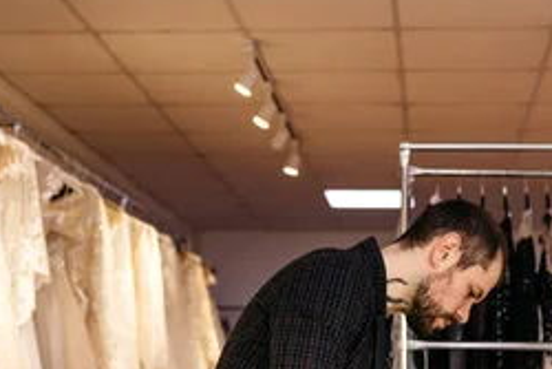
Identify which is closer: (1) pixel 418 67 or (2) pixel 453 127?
(1) pixel 418 67

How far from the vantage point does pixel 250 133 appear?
7.01 m

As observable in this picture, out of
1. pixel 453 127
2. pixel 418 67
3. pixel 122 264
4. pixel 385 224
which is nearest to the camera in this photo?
pixel 122 264

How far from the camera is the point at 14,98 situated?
20.3 feet

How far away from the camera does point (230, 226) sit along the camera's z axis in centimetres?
1044

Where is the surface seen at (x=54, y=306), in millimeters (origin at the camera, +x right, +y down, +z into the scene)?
(-734, 402, 4165)

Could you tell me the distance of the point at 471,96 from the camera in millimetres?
6076

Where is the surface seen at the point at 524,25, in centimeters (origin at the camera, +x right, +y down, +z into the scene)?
(98, -63, 497)

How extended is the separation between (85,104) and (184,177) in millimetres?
1969

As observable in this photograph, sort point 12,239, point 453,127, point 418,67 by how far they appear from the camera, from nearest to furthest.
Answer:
point 12,239 < point 418,67 < point 453,127

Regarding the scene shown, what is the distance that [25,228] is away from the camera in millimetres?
3734

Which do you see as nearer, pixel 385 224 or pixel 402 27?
pixel 402 27

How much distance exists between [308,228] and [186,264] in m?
4.31

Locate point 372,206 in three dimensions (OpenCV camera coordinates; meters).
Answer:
(0.71, 0.16, 9.31)

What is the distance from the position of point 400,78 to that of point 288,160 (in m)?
1.39

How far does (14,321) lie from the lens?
3585 mm

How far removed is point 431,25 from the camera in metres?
5.00

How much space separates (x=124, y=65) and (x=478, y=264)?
3756mm

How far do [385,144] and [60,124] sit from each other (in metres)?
1.83

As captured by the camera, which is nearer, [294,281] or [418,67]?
[294,281]

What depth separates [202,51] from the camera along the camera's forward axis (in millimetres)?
5436

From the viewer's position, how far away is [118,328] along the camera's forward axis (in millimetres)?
4474

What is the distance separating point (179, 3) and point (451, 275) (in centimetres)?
290
